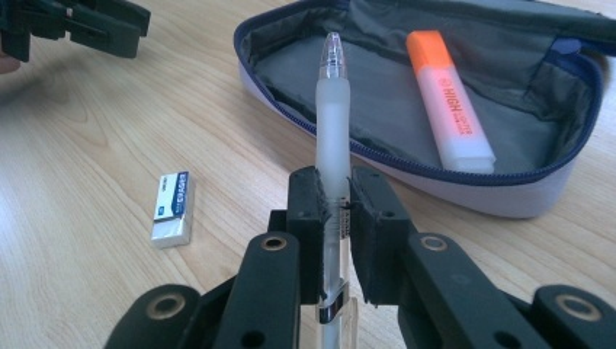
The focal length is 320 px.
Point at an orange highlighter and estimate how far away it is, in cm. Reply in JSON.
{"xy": [448, 102], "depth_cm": 18.3}
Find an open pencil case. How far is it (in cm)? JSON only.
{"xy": [523, 197], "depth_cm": 14.2}
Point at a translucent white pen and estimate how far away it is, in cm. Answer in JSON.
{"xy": [333, 115], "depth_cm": 10.9}
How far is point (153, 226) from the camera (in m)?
0.169
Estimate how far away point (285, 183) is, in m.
0.190
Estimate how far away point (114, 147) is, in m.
0.224
